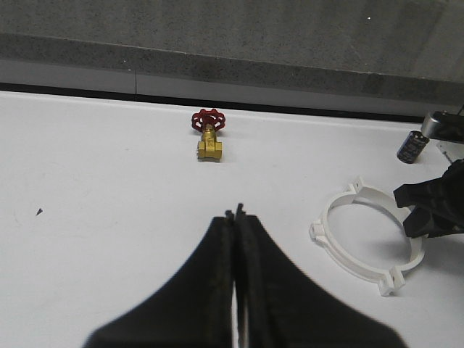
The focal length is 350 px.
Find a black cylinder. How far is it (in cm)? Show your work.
Pixel: (411, 145)
Edge pixels: (404, 142), (420, 153)
Apparent size = sqrt((420 - 404)^2 + (153 - 142)^2) = 19 px
Real size ≈ 2.9 cm
Distance from the camera = focal length * real size / apparent size = 350 * 2.9 / 19 = 53.4 cm
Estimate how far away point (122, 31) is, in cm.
53.9
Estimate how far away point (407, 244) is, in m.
0.454
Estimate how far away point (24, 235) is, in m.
0.379
